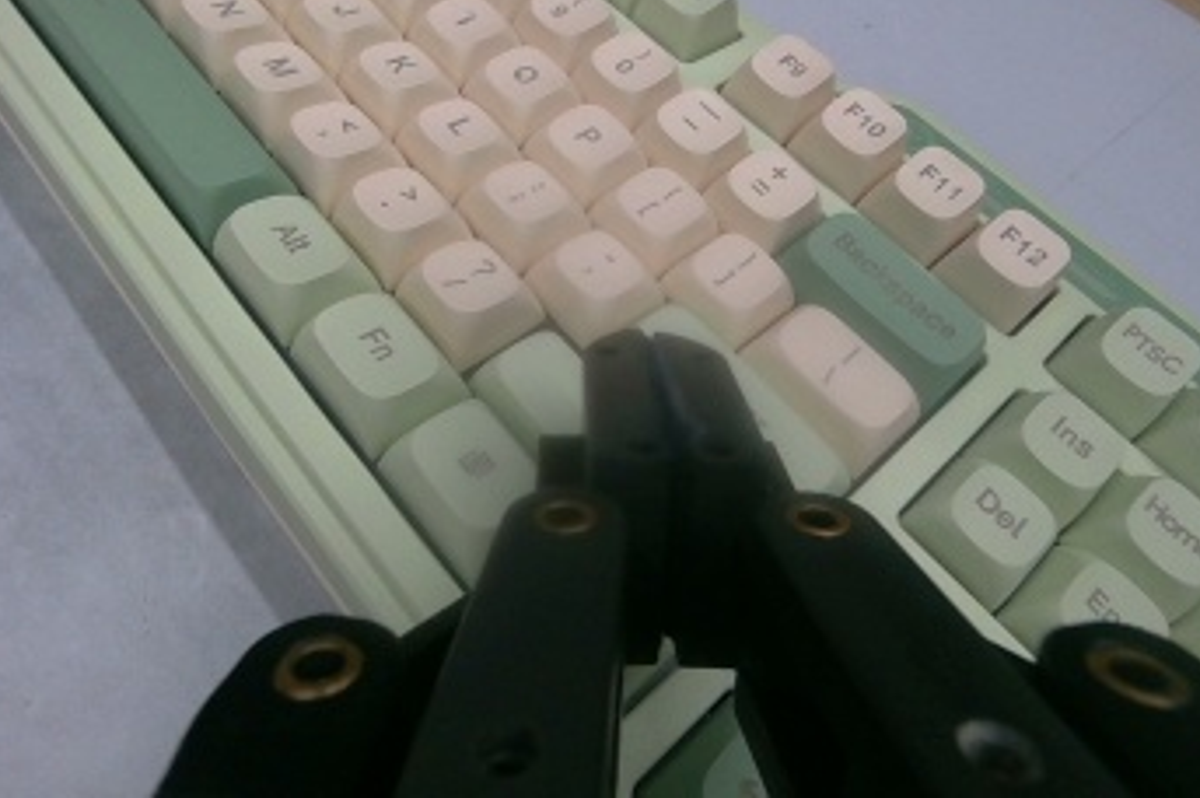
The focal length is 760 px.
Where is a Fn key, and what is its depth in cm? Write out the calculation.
Location: (376, 355)
Endpoints: (329, 310), (417, 423)
Apparent span = √((417 − 329)² + (423 − 310)²) = 143 px
Physical span ≈ 2.1 cm
Depth = focal length × physical span ÷ apparent span = 760 × 2.1 ÷ 143 = 11.2 cm
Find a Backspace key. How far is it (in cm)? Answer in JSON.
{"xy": [879, 288], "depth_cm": 12.9}
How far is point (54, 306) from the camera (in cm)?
13.4
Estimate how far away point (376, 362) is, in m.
0.108
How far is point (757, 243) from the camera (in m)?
0.136
